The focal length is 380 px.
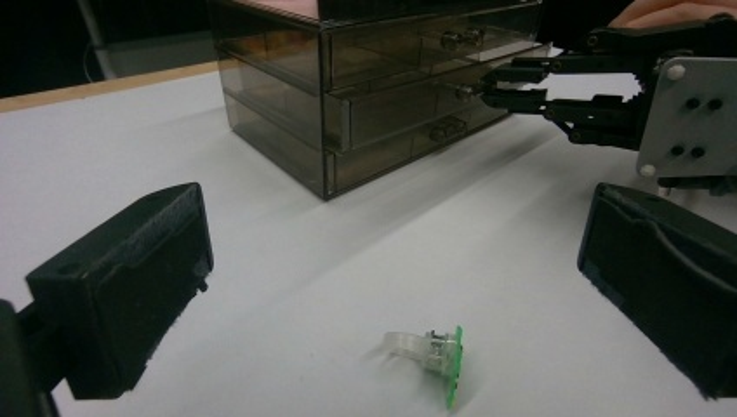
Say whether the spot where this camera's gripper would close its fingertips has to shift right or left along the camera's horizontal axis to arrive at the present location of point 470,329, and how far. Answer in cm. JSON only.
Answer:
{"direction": "right", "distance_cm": 4.2}

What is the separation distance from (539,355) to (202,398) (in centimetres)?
14.1

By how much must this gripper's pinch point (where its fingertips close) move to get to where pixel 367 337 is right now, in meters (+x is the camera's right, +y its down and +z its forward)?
(-0.005, 0.062, 0.060)

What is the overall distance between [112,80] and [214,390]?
0.393 m

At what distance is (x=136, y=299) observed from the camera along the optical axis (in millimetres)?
63

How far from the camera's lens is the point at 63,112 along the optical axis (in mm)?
334

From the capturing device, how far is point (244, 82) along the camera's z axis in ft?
0.868

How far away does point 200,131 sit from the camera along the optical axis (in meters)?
0.317

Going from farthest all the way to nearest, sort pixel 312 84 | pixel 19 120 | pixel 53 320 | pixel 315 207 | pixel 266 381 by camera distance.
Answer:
1. pixel 19 120
2. pixel 315 207
3. pixel 312 84
4. pixel 266 381
5. pixel 53 320

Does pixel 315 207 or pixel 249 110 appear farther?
pixel 249 110

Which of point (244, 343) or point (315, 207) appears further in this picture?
point (315, 207)

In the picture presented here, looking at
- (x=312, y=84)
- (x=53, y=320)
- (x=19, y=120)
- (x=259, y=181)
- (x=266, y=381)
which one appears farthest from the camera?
(x=19, y=120)

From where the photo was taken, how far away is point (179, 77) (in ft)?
1.376

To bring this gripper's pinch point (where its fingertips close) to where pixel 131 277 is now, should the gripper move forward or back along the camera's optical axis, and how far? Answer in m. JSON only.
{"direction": "back", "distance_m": 0.045}

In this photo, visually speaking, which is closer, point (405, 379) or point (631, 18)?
point (405, 379)

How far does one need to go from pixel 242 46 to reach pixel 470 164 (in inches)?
7.22

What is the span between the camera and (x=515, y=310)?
0.605 ft

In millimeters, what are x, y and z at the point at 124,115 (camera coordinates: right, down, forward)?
(-218, -83, 334)

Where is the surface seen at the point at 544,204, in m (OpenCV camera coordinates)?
(0.120, -0.003, 0.256)

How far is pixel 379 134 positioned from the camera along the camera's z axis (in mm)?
248

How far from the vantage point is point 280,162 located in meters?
0.269

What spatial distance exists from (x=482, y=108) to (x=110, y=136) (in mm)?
308

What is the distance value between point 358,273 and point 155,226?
13.7 cm

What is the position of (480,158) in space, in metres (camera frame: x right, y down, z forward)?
(0.089, -0.040, 0.301)

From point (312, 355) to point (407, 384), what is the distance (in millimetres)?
41

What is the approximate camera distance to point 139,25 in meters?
1.329

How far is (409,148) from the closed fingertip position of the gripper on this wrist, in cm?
17.6
